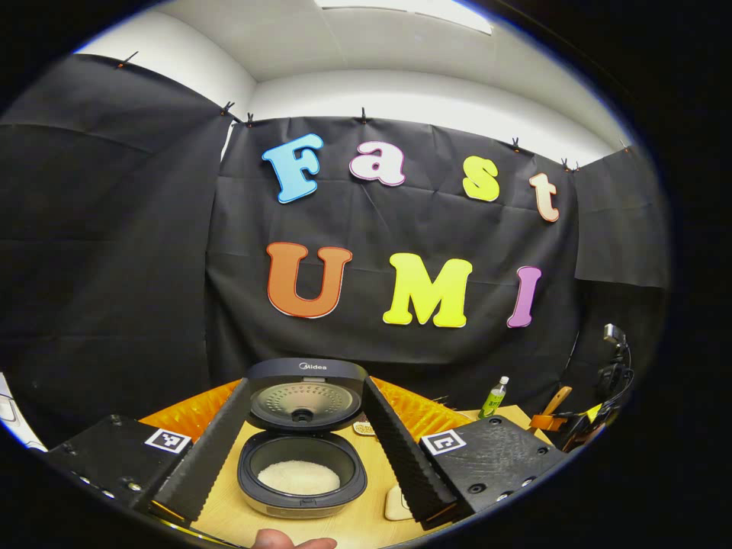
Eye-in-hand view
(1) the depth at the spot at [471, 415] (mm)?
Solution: 678 millimeters
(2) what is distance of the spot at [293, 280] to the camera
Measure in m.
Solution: 0.842 meters
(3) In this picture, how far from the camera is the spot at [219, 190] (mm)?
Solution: 795 millimeters
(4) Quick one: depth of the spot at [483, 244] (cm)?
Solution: 87.5 centimeters
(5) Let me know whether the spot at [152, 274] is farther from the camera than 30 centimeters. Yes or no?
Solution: yes
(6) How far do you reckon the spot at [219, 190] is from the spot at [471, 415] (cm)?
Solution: 137.3 centimeters
